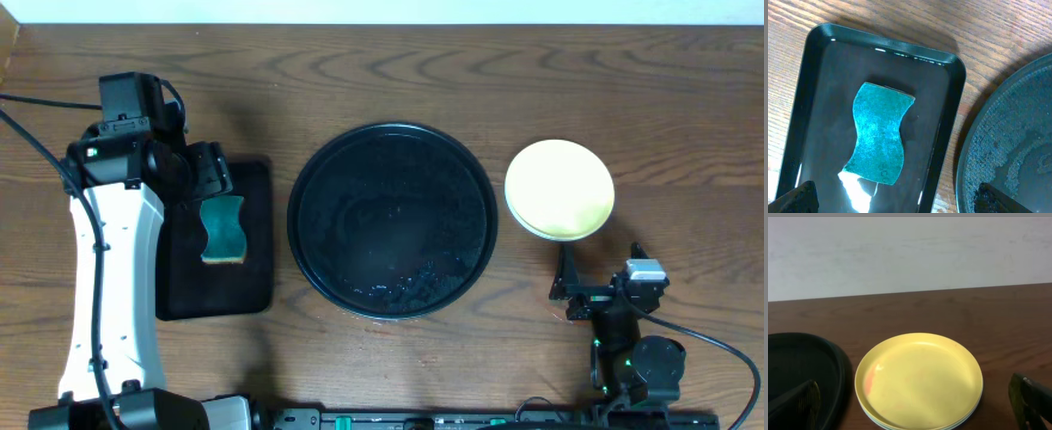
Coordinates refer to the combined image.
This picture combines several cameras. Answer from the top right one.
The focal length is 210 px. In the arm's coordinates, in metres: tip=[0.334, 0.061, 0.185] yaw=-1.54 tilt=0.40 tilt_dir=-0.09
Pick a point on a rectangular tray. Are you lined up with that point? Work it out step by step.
Rectangular tray: pixel (816, 98)
Spot straight below the gripper: (889, 138)
Offset right in the image ≈ -0.096 m
Offset up in the image ≈ 0.049 m
Image right, in the arm's axes = (cos(yaw), sin(yaw)) = (cos(-1.54), sin(-1.54)) = (0.031, -1.000)
Image up, in the arm's axes = (-sin(yaw), cos(yaw)) = (1.000, 0.031)
Move = offset right × image right + offset up × image up = -0.096 × (0.031, -1.000) + 0.049 × (1.000, 0.031) = (0.046, 0.098) m
New position = tip + move = (0.334, 0.061) + (0.046, 0.098) = (0.380, 0.159) m
Length of the move = √(0.046² + 0.098²) = 0.108 m
Lined up (within 0.02 m)? 0.108 ≥ 0.02, so no
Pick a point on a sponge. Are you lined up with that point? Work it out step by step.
Sponge: pixel (879, 134)
Spot straight below the gripper: (889, 138)
Offset right in the image ≈ -0.012 m
Offset up in the image ≈ 0.005 m
Image right, in the arm's axes = (cos(yaw), sin(yaw)) = (cos(-1.54), sin(-1.54)) = (0.031, -1.000)
Image up, in the arm's axes = (-sin(yaw), cos(yaw)) = (1.000, 0.031)
Move = offset right × image right + offset up × image up = -0.012 × (0.031, -1.000) + 0.005 × (1.000, 0.031) = (0.005, 0.012) m
New position = tip + move = (0.334, 0.061) + (0.005, 0.012) = (0.339, 0.073) m
Length of the move = √(0.005² + 0.012²) = 0.013 m
Lined up (within 0.02 m)? 0.013 < 0.02, so yes
